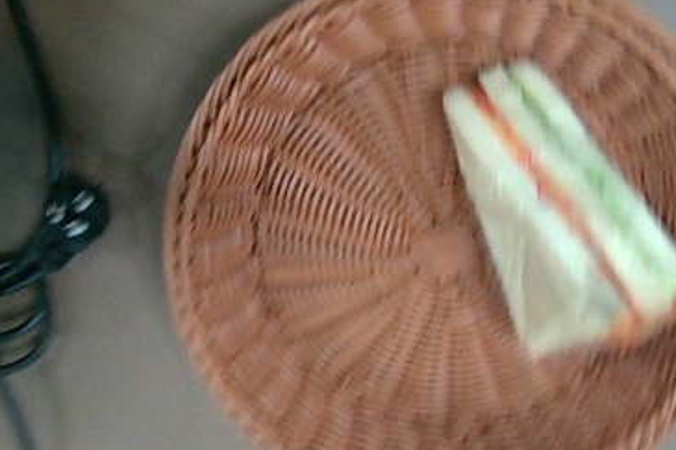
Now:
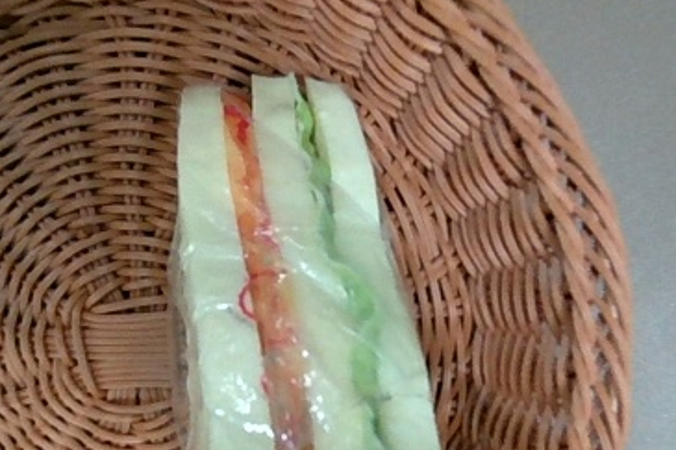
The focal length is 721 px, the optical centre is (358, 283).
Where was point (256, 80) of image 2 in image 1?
[481, 78]
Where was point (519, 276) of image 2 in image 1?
[664, 135]
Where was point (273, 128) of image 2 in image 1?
[506, 102]
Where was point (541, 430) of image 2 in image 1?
out of view
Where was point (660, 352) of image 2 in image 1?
out of view
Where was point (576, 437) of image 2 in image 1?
out of view
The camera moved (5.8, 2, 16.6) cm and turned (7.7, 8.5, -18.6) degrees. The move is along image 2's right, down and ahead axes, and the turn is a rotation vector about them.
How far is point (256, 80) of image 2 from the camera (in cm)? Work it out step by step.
Same point in image 1: (481, 78)
Lens distortion: small
With the camera's turn undone = (481, 78) rotated by (-7.7, -8.5, 18.6) degrees = (414, 211)
Shift in x = 414 − 256 = 158 px
Pixels from centre = 414 − 358 = 56 px
Depth = (focal length × move right − pixels from centre × move ahead) / shift = (721 × 5.8 − 56 × 16.6) / 158 = (4181.8 − 929.6) / 158 = 3252.2 / 158 = 20.6 cm
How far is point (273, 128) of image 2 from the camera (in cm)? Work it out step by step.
Same point in image 1: (506, 102)
Lens distortion: small
With the camera's turn undone = (506, 102) rotated by (-7.7, -8.5, 18.6) degrees = (429, 241)
Shift in x = 429 − 273 = 156 px
Pixels from centre = 429 − 358 = 71 px
Depth = (focal length × move right − pixels from centre × move ahead) / shift = (721 × 5.8 − 71 × 16.6) / 156 = (4181.8 − 1178.6) / 156 = 3003.2 / 156 = 19.3 cm
